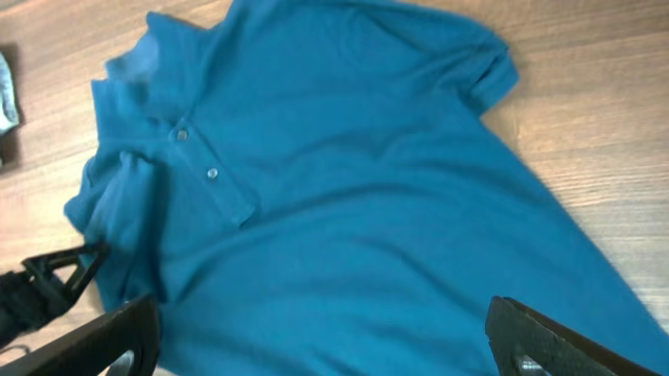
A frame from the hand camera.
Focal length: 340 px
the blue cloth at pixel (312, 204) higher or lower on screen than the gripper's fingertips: higher
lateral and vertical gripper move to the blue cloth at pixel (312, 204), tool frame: left by 2.2 cm / down by 9.6 cm
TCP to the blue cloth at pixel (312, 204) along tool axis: 25.0 cm
